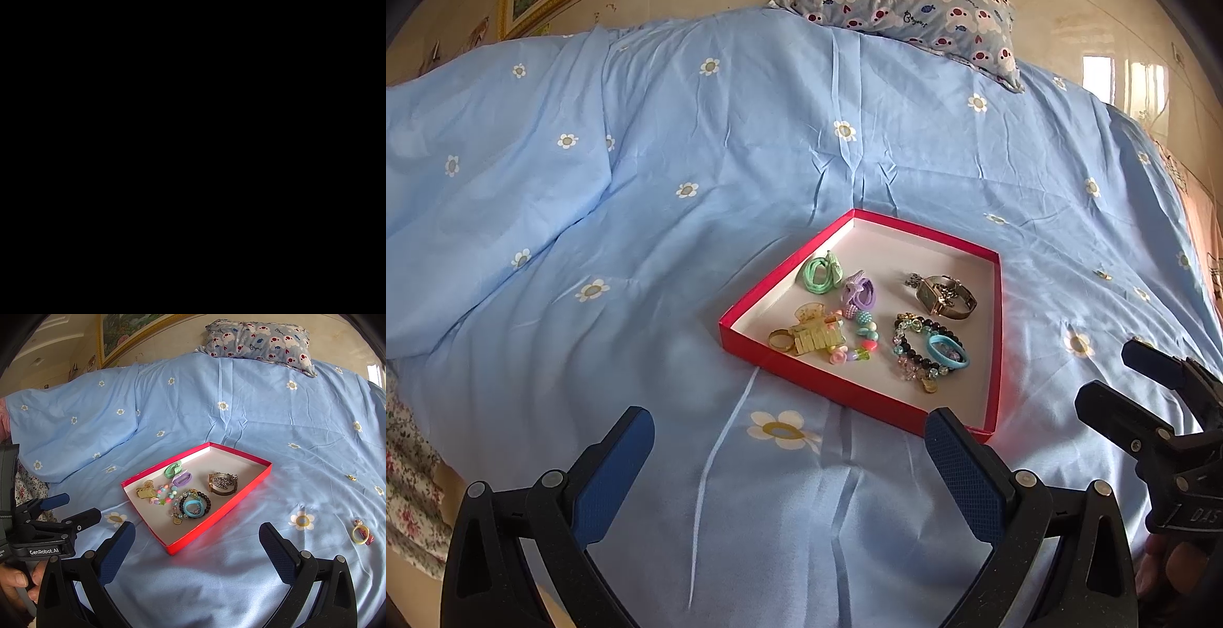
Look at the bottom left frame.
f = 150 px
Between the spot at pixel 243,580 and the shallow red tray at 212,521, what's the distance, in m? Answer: approx. 0.101 meters
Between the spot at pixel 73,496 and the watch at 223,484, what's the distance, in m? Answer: approx. 0.472 meters
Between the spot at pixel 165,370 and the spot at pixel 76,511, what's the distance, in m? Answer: approx. 0.776 meters
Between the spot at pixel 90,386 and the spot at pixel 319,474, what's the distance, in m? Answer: approx. 1.158 meters
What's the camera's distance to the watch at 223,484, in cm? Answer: approx. 30.2 centimeters
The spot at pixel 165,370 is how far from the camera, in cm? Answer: approx. 63.8 centimeters
